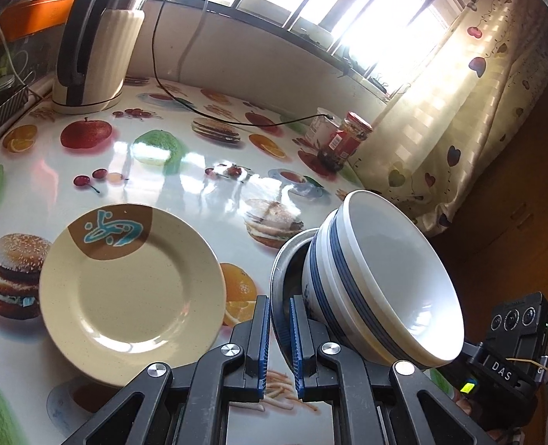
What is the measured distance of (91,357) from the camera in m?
0.10

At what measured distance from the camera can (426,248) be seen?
0.15 m

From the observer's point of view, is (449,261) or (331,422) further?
(449,261)

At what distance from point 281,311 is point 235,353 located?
0.04m

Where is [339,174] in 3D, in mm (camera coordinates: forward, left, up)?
(541, -154, 116)

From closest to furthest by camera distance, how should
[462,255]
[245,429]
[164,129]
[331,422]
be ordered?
1. [245,429]
2. [331,422]
3. [164,129]
4. [462,255]

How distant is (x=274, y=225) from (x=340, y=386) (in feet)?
0.84

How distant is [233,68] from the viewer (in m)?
0.50

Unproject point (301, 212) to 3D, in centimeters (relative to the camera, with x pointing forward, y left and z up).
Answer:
(35.8, -4.1, 1.6)

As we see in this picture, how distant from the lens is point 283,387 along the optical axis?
6.90 inches

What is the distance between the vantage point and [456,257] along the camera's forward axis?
0.83m

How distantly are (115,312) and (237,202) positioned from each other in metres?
0.20

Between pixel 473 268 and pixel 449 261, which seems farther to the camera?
pixel 449 261

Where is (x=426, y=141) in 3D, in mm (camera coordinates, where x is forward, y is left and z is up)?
(522, -408, 226)

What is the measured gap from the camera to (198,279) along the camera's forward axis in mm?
178

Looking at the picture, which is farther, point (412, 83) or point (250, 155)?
point (412, 83)

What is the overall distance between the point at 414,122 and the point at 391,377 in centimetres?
67.4

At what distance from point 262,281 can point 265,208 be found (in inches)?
4.38

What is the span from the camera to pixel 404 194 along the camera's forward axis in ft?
2.09

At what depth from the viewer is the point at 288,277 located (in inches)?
4.93

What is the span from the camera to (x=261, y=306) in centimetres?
10.4

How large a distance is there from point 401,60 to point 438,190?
0.44 m

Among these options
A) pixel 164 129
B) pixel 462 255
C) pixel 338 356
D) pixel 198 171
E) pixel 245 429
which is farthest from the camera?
pixel 462 255
